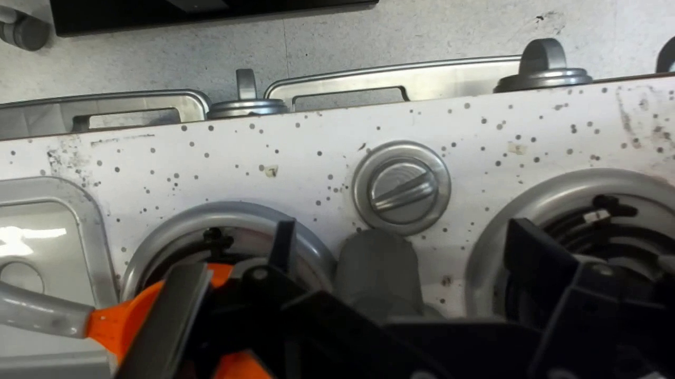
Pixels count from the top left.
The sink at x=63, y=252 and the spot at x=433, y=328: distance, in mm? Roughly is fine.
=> I'd say 261 millimeters.
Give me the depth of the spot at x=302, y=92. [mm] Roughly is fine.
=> About 337 millimeters.
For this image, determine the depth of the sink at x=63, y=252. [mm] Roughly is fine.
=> Maybe 257 millimeters.
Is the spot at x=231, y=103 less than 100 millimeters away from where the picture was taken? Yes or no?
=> No.
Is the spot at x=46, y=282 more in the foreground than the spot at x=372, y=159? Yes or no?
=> No.
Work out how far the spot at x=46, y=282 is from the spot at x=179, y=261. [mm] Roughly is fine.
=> Close to 129 millimeters.
